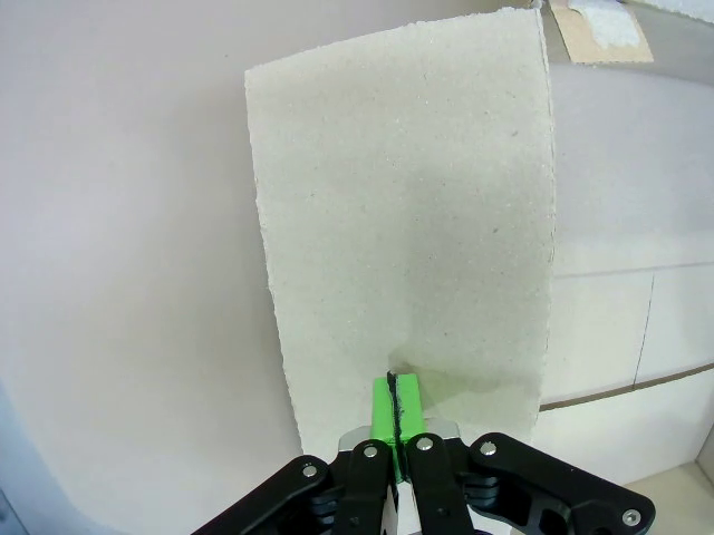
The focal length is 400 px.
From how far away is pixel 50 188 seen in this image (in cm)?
23.4

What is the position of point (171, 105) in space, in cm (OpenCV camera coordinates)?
(-11.0, -10.0, 21.1)

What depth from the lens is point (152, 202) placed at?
231 millimetres

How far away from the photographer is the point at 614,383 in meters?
0.24

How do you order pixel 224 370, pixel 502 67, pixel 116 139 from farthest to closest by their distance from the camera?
1. pixel 224 370
2. pixel 116 139
3. pixel 502 67

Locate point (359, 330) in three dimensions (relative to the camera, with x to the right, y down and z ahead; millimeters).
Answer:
(2, 23, 158)

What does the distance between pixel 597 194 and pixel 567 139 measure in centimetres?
3.8

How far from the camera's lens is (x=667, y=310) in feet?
0.74

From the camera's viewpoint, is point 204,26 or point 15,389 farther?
point 15,389

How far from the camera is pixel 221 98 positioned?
208 millimetres

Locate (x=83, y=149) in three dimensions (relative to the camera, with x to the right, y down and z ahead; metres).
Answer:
(-0.186, -0.084, 0.223)

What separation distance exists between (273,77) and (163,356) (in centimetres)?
21.7

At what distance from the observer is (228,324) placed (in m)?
0.25

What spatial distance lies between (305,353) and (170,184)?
0.14 metres

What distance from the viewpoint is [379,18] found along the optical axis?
187 mm

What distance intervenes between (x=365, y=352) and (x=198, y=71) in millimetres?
182

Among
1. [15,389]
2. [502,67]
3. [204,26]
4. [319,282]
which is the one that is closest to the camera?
[502,67]

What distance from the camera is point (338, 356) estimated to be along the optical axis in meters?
0.17

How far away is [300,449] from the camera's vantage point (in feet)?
0.93

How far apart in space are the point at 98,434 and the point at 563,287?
408 mm

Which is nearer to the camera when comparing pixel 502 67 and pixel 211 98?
pixel 502 67

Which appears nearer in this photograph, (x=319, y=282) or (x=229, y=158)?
(x=319, y=282)

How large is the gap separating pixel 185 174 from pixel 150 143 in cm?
3.3
